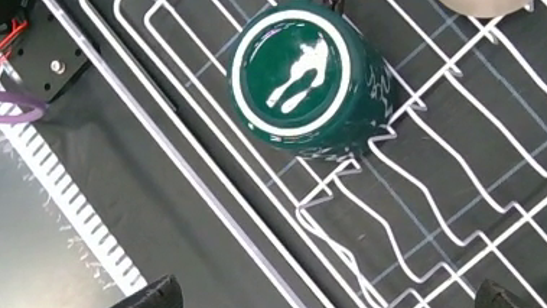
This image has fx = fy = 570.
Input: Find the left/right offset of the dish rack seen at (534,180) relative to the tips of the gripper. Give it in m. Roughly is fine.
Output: 0.14 metres to the right
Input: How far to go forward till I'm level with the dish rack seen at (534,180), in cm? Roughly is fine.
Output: 19 centimetres
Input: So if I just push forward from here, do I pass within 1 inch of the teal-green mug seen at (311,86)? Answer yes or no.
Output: No
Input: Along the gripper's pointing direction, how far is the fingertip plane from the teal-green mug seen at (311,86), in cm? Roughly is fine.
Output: 17 centimetres
